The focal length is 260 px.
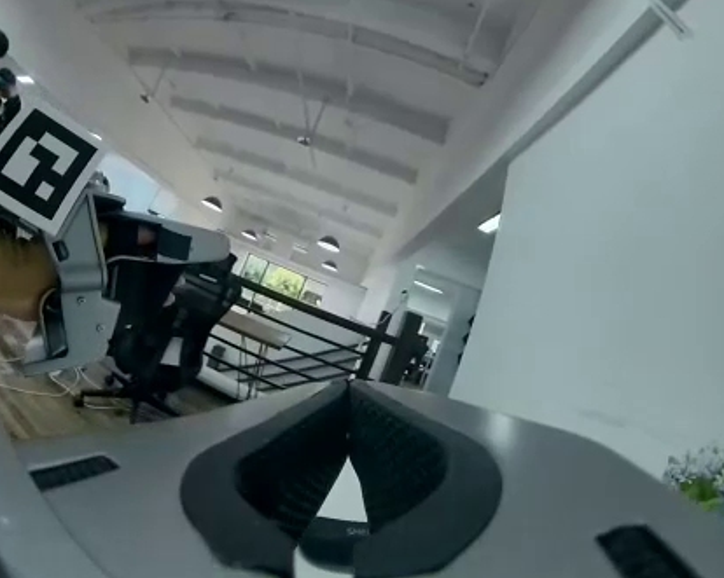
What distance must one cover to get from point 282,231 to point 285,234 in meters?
0.119

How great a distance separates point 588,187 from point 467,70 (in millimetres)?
1927

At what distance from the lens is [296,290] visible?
205.74 inches

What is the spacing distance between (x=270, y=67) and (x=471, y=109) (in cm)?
254.5

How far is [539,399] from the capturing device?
24.74 inches

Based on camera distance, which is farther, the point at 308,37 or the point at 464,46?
the point at 308,37

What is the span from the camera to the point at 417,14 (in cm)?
145.4

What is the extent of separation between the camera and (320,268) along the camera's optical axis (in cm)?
535.7

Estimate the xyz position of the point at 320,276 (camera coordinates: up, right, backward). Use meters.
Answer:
(0.241, -0.834, -5.317)

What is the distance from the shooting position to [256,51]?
7.676ft

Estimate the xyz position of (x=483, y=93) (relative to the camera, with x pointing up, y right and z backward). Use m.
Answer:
(1.817, 1.181, -1.972)

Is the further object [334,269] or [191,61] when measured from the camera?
[334,269]

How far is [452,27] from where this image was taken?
4.834 feet

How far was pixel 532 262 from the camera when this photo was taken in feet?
2.940

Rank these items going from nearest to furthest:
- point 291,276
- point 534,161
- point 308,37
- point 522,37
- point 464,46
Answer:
point 534,161, point 522,37, point 464,46, point 308,37, point 291,276

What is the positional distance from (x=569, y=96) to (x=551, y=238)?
70.8cm

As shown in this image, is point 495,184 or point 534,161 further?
point 495,184

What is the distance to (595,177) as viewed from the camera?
66.7cm

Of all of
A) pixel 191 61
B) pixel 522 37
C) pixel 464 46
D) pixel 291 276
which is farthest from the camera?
pixel 291 276

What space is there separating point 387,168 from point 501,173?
265.4 cm

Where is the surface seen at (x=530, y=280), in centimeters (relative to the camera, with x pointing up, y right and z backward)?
(1.9, 61.1, -87.2)

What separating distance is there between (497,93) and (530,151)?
3.946 ft

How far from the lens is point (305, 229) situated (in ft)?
17.491
